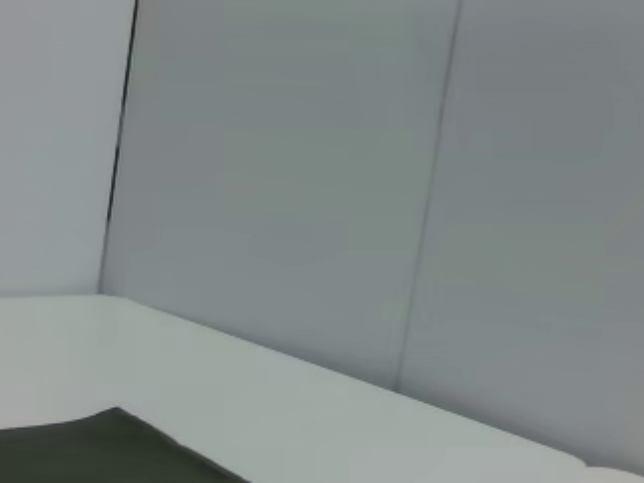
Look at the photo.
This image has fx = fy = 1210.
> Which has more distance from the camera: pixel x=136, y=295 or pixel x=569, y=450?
pixel x=136, y=295
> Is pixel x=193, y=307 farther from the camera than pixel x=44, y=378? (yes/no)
yes
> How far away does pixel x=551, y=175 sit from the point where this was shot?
98.7 centimetres
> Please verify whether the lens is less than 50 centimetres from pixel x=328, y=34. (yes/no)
no
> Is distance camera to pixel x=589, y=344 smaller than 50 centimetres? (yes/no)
no
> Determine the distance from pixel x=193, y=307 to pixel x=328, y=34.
30.6 centimetres
